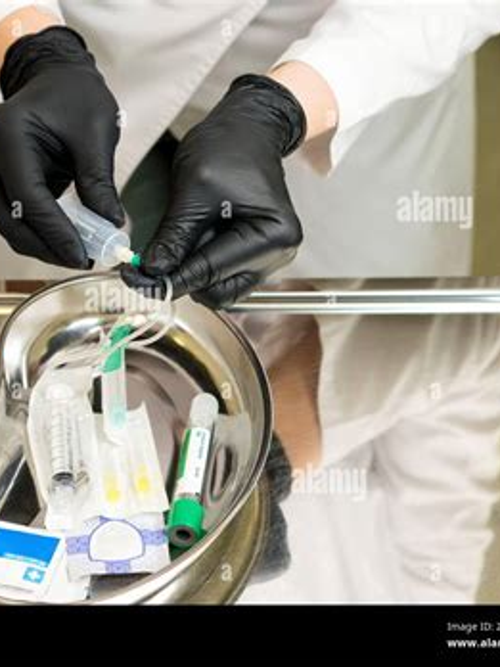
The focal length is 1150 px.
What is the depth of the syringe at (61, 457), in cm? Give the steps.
Endpoints: (62, 383), (61, 532)
Real span: about 12.0 cm
Span in the image = sqrt((62 - 61)^2 + (532 - 383)^2) = 149 px
Depth = focal length * real span / span in the image = 1150 * 12.0 / 149 = 92.6 cm
